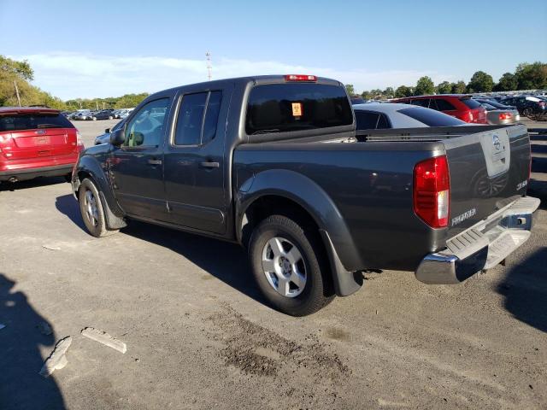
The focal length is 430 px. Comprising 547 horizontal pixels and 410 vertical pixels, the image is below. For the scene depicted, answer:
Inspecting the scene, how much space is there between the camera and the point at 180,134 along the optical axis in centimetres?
436

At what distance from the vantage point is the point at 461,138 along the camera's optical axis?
2895 millimetres

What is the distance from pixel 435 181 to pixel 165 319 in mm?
2435

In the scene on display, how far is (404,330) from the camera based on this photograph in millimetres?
3277

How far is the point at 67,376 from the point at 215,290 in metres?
1.54

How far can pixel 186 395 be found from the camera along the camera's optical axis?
268 centimetres

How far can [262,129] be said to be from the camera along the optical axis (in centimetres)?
397

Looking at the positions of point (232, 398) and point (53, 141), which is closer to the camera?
point (232, 398)

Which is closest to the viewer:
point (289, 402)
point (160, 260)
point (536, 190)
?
point (289, 402)

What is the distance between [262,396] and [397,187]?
5.07ft

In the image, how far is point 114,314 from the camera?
3775 millimetres

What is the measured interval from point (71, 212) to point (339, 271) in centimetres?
601

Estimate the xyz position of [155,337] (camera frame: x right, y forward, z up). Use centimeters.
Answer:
(-92, 336, -104)

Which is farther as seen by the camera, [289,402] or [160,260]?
[160,260]

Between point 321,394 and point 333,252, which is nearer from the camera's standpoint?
point 321,394

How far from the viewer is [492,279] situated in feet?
13.2

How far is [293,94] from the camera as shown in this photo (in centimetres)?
425

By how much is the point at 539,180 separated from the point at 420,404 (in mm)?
6690

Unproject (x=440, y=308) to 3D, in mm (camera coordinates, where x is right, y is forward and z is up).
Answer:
(1390, 3582, -864)

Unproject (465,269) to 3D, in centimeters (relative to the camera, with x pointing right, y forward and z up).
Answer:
(123, 277, -41)

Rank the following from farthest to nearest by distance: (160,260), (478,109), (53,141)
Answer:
1. (478,109)
2. (53,141)
3. (160,260)

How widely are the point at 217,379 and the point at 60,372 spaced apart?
1.11 m

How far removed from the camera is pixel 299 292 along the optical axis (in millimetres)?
3471
